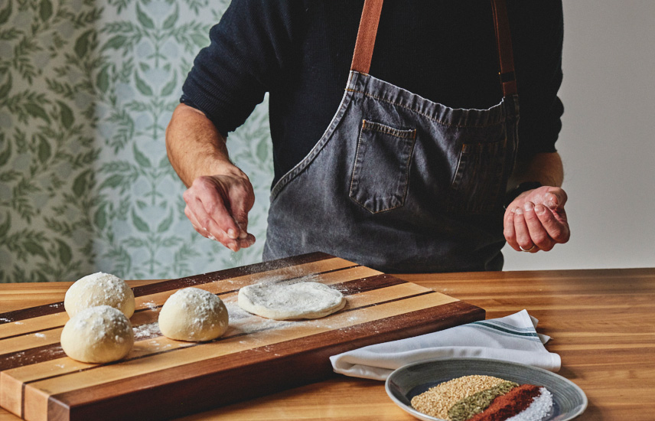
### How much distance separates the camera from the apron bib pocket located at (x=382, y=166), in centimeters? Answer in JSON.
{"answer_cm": 173.5}

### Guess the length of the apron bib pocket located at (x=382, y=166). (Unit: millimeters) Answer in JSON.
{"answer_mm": 154}

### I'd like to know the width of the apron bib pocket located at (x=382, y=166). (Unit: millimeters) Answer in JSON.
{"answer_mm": 96}

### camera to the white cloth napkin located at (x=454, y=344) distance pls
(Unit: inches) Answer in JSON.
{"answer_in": 52.2}

